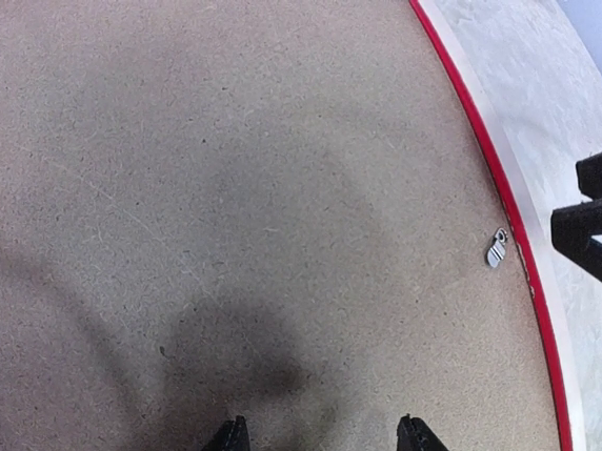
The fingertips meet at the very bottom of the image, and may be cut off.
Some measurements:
Lining my fingers up with the small metal clip takes a sideways move of 80 millimetres right.
Looking down the gripper's axis, the fingertips are behind the small metal clip by 75 millimetres.
The up/down offset of the small metal clip from the tool axis, in the gripper frame, is 20 millimetres up.
